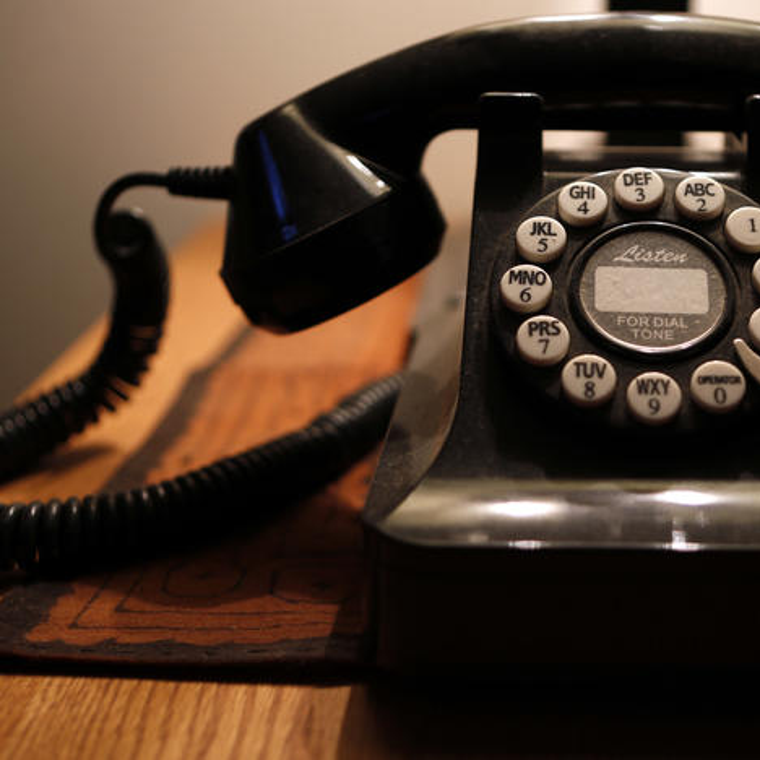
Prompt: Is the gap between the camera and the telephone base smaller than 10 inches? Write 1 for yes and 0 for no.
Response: 0

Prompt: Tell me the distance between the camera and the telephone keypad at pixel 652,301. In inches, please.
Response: 15.3

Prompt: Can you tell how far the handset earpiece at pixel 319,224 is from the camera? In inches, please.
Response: 16.5

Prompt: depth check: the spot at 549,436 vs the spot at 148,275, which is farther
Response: spot at 148,275

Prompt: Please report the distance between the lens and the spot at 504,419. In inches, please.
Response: 14.9

